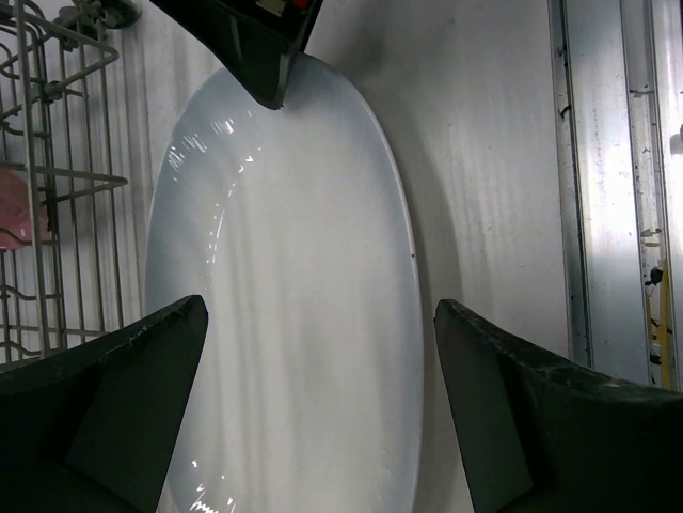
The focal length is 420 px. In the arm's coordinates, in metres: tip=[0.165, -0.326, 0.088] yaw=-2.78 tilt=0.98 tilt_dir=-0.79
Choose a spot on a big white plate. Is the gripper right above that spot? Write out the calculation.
Big white plate: pixel (281, 223)
Spot straight below the gripper: (403, 290)
Gap right in the picture ≈ -0.079 m
Gap up in the picture ≈ 0.036 m
Picture right, in the arm's axes = (cos(yaw), sin(yaw)) = (cos(-2.78), sin(-2.78)) = (-0.935, -0.354)
Picture up, in the arm's axes = (-sin(yaw), cos(yaw)) = (0.354, -0.935)
Move = gap right × picture right + gap up × picture up = -0.079 × (-0.935, -0.354) + 0.036 × (0.354, -0.935) = (0.087, -0.006) m
Target = tip + move = (0.165, -0.326) + (0.087, -0.006) = (0.252, -0.332) m
Length of the move = √(0.087² + (-0.006)²) = 0.087 m
Lined up (within 0.02 m)? 0.087 ≥ 0.02, so no
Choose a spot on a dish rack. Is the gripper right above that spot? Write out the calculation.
Dish rack: pixel (60, 282)
Spot straight below the gripper: (403, 290)
Gap right in the picture ≈ -0.305 m
Gap up in the picture ≈ -0.007 m
Picture right, in the arm's axes = (cos(yaw), sin(yaw)) = (cos(-2.78), sin(-2.78)) = (-0.935, -0.354)
Picture up, in the arm's axes = (-sin(yaw), cos(yaw)) = (0.354, -0.935)
Move = gap right × picture right + gap up × picture up = -0.305 × (-0.935, -0.354) + (-0.007) × (0.354, -0.935) = (0.283, 0.115) m
Target = tip + move = (0.165, -0.326) + (0.283, 0.115) = (0.448, -0.211) m
Length of the move = √(0.283² + 0.115²) = 0.305 m
Lined up (within 0.02 m)? 0.305 ≥ 0.02, so no
